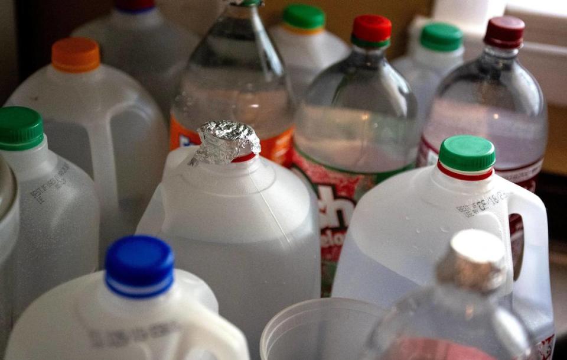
Input: Which is nearest the camera out of the blue bottle cap at (139, 266) and the orange bottle cap at (75, 55)?
Output: The nearer one is the blue bottle cap.
Input: Tell me by how much the clear plastic water bottle at (354, 133) is farther from the camera than the white plastic jug at (430, 226).
Output: Around 7.4 inches deeper.
Input: Is the gap between the camera and the green cap with white ring at (467, 153) smaller than 20 inches?
Output: Nope.
Input: What is the direct line distance between the crumpled foil on bottle neck at (225, 142) and the green cap with white ring at (467, 153)?
Output: Close to 6.7 inches.
Input: If you stretched a string from the white plastic jug at (430, 226) straight to the orange bottle cap at (75, 55), how long would it be?
Output: That's roughly 13.0 inches.
Input: how far past the crumpled foil on bottle neck at (225, 142) is pixel (507, 154), depth-wise
Output: Pixel (507, 154) is farther by 8.2 inches.
Input: Pixel (565, 181) — depth?
Output: Somewhere near 44.4 inches.
